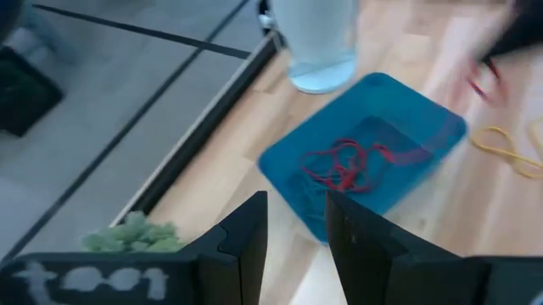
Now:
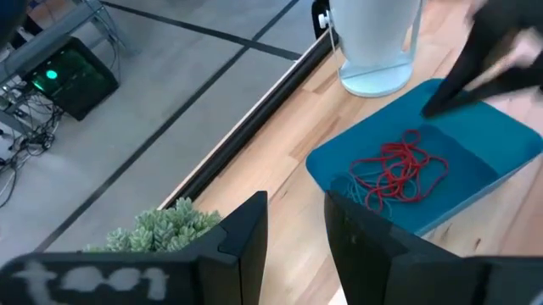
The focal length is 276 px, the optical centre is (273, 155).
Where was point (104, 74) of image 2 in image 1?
[45, 84]
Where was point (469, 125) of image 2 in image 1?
[407, 115]
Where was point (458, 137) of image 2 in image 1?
[399, 126]
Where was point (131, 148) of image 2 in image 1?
[84, 162]
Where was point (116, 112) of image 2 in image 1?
[63, 124]
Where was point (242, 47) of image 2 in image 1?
[195, 49]
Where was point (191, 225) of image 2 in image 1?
[142, 240]
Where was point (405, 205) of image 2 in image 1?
[356, 195]
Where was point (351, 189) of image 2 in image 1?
[306, 184]
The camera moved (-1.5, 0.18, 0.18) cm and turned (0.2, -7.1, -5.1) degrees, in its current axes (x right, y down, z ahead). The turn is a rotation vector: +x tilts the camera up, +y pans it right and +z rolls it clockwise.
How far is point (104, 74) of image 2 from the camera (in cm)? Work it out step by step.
Match in image 1: (45, 84)
Lens distortion: small
Without the rotation = (45, 84) rotated by (-0.2, 7.1, 5.1) degrees = (104, 74)
Disparity in x = 104 − 104 = 0 px, too small to triangulate
Depth ≈ 236.8 cm
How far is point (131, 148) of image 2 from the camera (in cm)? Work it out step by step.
Match in image 1: (84, 162)
Lens distortion: small
Without the rotation = (84, 162) rotated by (-0.2, 7.1, 5.1) degrees = (131, 148)
Disparity in x = 131 − 131 = 0 px, too small to triangulate
Depth ≈ 193.2 cm
